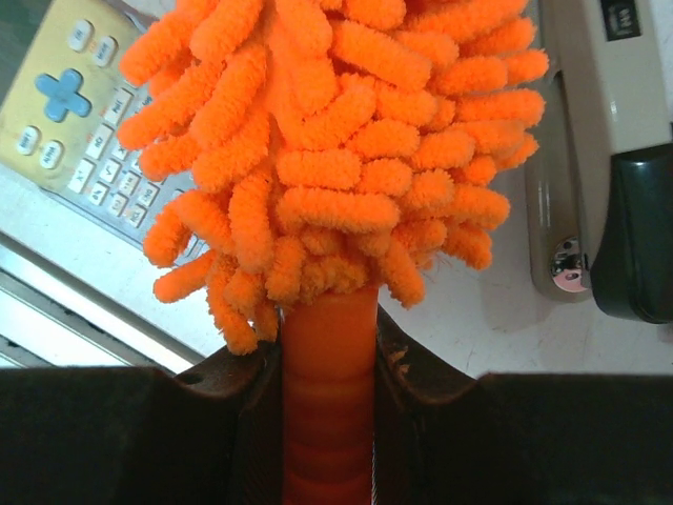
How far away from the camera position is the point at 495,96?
88 millimetres

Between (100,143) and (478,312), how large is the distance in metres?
0.186

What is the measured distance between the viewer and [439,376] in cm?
8.0

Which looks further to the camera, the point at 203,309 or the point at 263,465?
the point at 203,309

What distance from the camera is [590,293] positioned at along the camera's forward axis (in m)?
0.204

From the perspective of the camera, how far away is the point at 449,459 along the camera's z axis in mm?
48

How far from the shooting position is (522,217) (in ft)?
0.651

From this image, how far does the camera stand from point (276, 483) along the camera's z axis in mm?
94

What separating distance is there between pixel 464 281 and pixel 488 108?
0.420ft

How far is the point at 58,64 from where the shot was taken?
16.0cm

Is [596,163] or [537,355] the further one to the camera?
[537,355]

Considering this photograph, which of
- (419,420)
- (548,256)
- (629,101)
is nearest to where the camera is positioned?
(419,420)

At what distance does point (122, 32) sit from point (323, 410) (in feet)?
0.521

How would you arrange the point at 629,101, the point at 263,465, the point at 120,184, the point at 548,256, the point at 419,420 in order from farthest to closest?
the point at 548,256 → the point at 120,184 → the point at 629,101 → the point at 263,465 → the point at 419,420

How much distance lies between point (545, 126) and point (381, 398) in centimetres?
15.1

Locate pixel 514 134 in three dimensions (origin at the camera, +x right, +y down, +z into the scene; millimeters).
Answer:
(38, -26, 88)

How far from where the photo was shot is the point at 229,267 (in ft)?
0.291

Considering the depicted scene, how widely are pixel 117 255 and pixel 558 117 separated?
0.207m

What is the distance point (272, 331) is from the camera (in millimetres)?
98

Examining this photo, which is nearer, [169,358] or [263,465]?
[263,465]

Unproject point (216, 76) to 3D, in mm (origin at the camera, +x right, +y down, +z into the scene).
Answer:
(-23, -35, 80)

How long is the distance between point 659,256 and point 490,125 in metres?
0.104

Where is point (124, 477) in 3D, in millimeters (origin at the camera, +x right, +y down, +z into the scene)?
(-17, 18, 33)
